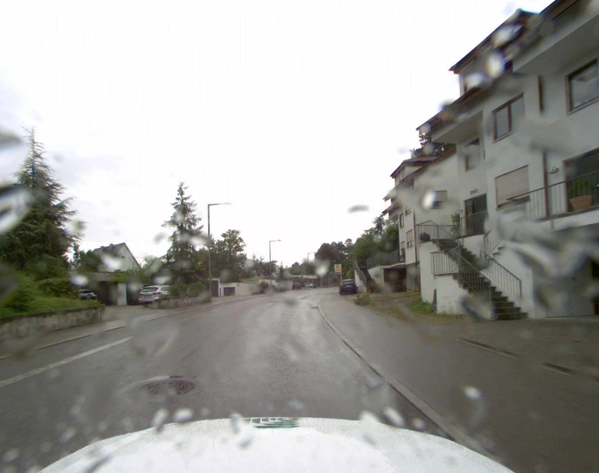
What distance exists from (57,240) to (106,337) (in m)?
13.6

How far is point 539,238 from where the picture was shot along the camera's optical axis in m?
12.5

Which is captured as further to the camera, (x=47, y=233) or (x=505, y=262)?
(x=47, y=233)

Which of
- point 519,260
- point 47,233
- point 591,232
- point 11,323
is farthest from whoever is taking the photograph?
point 47,233

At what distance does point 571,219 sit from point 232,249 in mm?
59603

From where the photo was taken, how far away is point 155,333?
1067 cm

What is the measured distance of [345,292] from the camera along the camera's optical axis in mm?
36167

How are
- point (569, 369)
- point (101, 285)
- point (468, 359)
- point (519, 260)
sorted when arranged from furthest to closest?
point (101, 285) → point (519, 260) → point (468, 359) → point (569, 369)

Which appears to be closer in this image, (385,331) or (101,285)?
(385,331)

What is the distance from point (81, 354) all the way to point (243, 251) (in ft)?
187

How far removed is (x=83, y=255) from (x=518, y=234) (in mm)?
35608

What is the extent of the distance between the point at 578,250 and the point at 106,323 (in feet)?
56.6

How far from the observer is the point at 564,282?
12.8 metres

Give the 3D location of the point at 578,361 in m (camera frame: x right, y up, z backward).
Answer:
(4.39, -1.99, -5.97)

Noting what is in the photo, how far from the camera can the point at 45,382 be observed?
16.9ft

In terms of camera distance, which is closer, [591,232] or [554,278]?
[591,232]

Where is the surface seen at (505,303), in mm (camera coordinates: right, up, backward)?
(6911, -2324, -12787)

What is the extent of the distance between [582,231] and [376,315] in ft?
23.1

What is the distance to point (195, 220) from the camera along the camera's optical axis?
104ft

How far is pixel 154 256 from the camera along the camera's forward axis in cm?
3292

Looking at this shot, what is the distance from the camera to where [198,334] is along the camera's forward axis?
10.9 m

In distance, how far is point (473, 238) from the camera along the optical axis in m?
17.0

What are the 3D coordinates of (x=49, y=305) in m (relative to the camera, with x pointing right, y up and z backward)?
(-8.20, -2.19, -10.73)
